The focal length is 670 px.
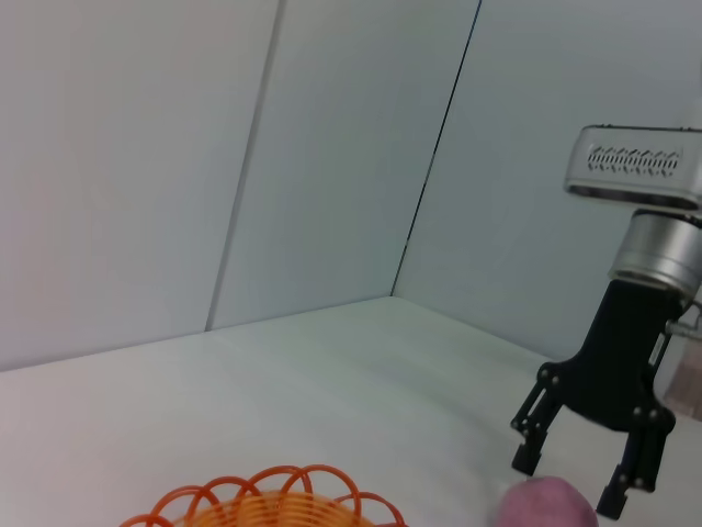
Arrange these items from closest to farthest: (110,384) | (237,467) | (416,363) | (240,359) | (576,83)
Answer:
1. (237,467)
2. (110,384)
3. (240,359)
4. (416,363)
5. (576,83)

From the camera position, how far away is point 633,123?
2.632 feet

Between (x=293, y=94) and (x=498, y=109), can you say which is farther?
(x=498, y=109)

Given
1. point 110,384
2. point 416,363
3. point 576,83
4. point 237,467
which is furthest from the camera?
point 576,83

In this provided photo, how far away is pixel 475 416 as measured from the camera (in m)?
0.629

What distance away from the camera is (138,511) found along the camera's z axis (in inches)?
14.85

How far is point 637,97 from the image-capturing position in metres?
0.796

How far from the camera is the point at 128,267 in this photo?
54.4 cm

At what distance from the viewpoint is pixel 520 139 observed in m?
0.868

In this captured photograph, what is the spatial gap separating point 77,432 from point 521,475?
337 mm

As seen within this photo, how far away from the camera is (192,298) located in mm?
620

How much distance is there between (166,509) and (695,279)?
0.345 meters

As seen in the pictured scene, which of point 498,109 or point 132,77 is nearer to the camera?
point 132,77

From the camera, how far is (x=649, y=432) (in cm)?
40.8

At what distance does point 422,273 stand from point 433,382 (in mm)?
291

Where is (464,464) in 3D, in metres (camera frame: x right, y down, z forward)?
(0.095, 0.157, 0.531)

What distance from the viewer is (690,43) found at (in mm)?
764

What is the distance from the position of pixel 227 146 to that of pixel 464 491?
34.3 centimetres

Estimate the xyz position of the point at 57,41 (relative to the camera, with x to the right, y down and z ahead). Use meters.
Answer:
(-0.181, -0.143, 0.428)

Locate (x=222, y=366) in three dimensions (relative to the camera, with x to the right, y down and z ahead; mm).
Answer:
(-107, 87, 588)

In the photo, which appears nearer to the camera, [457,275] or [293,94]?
[293,94]

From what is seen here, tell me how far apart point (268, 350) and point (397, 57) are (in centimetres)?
36.1

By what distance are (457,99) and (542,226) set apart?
205mm
